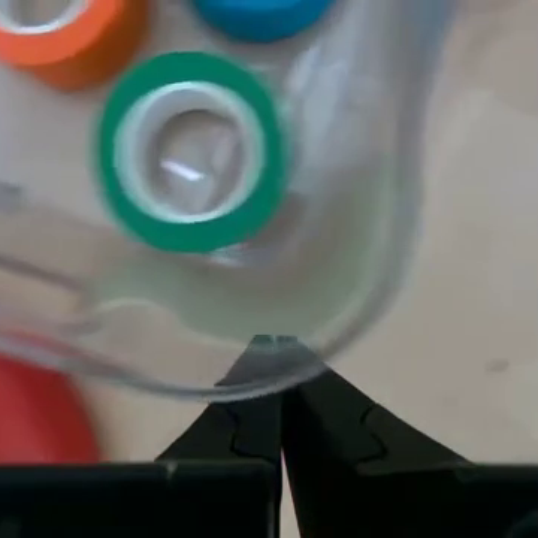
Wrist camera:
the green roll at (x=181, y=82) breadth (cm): 5.9
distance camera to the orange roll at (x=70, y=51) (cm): 14.8
